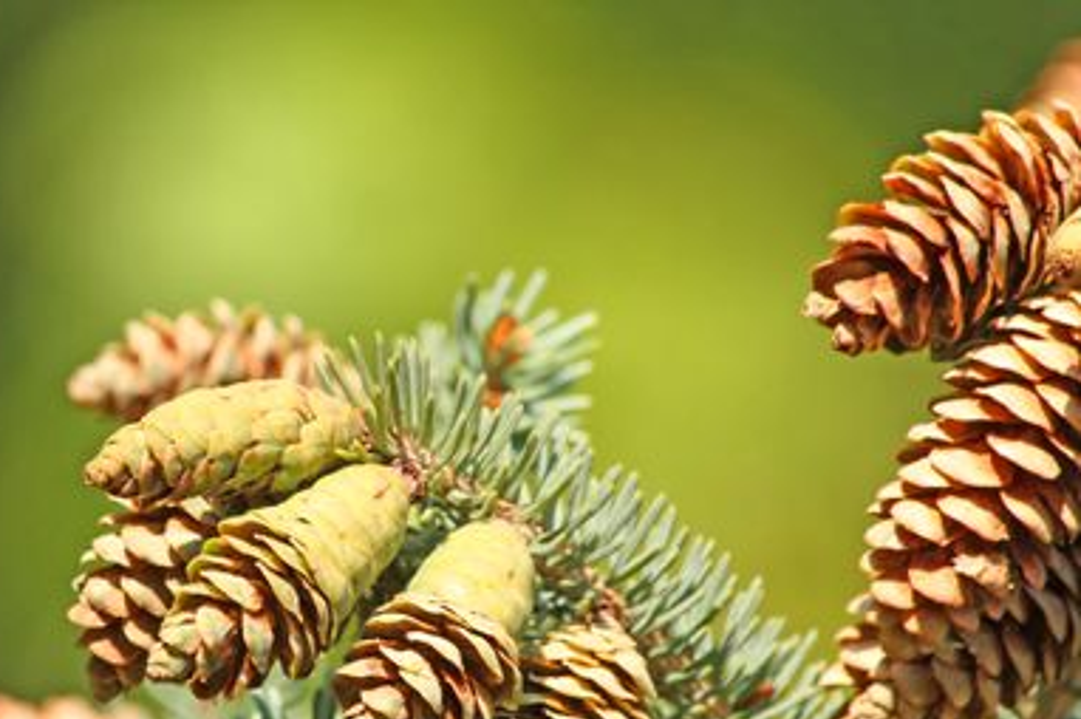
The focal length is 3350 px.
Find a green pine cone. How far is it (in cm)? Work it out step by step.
Pixel: (230, 443)
Opposite edges: (86, 468), (363, 423)
Apparent size = √((363 − 86)² + (468 − 423)²) = 281 px
True size ≈ 3.6 cm
Depth = focal length × true size / apparent size = 3350 × 3.6 / 281 = 42.9 cm
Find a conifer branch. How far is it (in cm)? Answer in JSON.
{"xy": [660, 604], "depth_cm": 46.2}
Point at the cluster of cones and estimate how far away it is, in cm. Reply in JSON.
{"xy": [309, 573], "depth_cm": 41.3}
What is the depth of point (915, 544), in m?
0.435
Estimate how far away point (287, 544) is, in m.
0.415
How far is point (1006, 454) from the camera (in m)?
0.428
